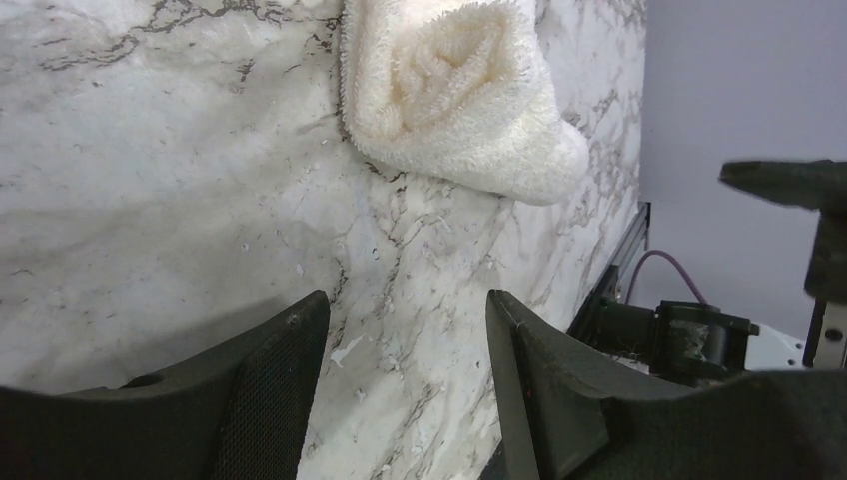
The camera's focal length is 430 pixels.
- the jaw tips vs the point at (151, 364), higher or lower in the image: higher
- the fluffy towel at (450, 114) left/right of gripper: right
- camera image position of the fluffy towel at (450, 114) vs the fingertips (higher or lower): higher
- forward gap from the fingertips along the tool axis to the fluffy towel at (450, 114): 47 mm
